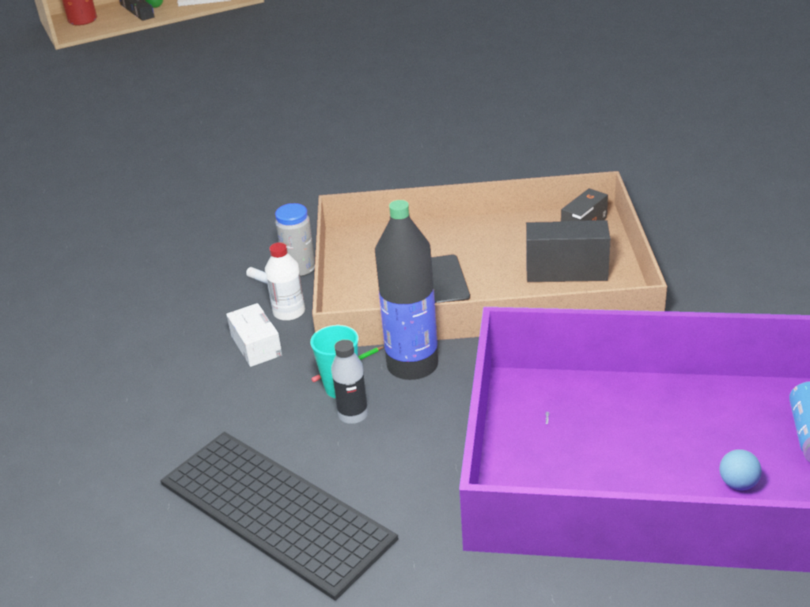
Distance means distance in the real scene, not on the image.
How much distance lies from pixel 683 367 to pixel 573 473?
0.291 m

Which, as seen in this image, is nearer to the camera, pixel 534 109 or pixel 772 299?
pixel 772 299

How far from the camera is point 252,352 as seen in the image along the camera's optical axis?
177.4 centimetres

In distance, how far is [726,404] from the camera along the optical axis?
1.625 m

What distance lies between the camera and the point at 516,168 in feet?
7.465

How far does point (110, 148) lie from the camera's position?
2.491 m

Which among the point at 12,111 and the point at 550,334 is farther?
the point at 12,111

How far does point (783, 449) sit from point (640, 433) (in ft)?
0.678

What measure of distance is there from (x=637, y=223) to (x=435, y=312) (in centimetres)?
43.9

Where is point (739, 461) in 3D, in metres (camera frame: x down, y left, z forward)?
(0.219, -0.466, 1.452)

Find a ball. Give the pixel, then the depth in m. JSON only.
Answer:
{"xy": [740, 469], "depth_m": 1.447}

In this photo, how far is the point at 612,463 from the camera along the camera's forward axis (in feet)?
5.054

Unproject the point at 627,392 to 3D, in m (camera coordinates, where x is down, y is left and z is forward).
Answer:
(0.142, -0.355, 1.663)

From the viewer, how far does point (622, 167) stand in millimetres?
2248

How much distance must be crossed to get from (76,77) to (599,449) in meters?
1.946

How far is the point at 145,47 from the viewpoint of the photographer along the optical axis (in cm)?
299.7

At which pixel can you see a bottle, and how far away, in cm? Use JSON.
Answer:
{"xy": [349, 383], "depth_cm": 160.6}

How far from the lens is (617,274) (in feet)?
6.314

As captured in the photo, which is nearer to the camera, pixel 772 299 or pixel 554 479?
pixel 554 479
